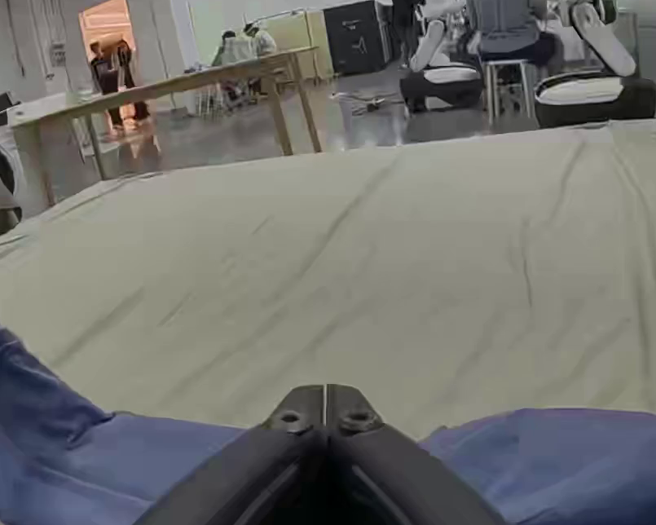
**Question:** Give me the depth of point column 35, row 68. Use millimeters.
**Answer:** roughly 6475 mm

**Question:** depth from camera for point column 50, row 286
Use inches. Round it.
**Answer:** roughly 28 in

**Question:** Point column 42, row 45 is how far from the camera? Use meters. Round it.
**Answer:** roughly 6.40 m

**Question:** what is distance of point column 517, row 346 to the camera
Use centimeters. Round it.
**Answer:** roughly 39 cm

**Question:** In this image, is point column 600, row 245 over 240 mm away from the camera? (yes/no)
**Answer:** yes

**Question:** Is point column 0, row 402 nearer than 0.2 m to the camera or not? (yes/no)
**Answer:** no

